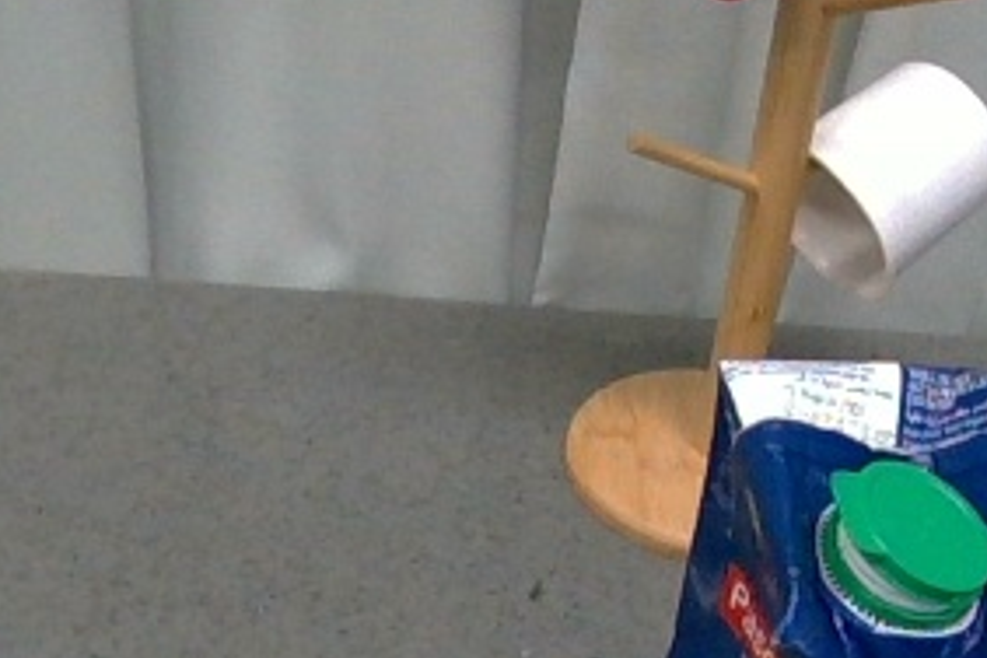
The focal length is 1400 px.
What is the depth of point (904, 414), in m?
0.283
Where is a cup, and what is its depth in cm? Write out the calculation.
Position in the image: (908, 155)
Edges: (833, 113), (944, 234)
Apparent size = √((944 - 833)² + (234 - 113)²) = 164 px
Actual size ≈ 6.2 cm
Distance from the camera = focal length × actual size / apparent size = 1400 × 6.2 / 164 = 52.9 cm
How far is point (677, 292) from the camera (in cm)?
70.8
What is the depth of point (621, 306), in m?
0.711
